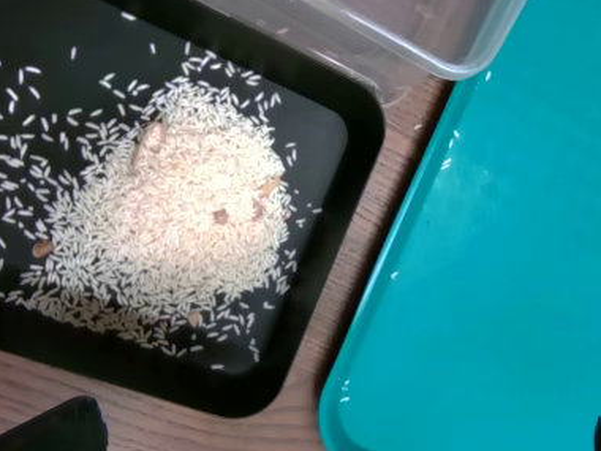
Let me know the depth of pixel column 434, row 62.
1: 15 inches
2: 8 inches
Answer: 2
Is distance camera to pixel column 92, row 448 smaller than 5 inches?
1: No
2: Yes
Answer: 2
Give the depth of pixel column 203, row 431 relative to the camera.
1: 7 inches
2: 33 inches
3: 12 inches
4: 20 inches
Answer: 3
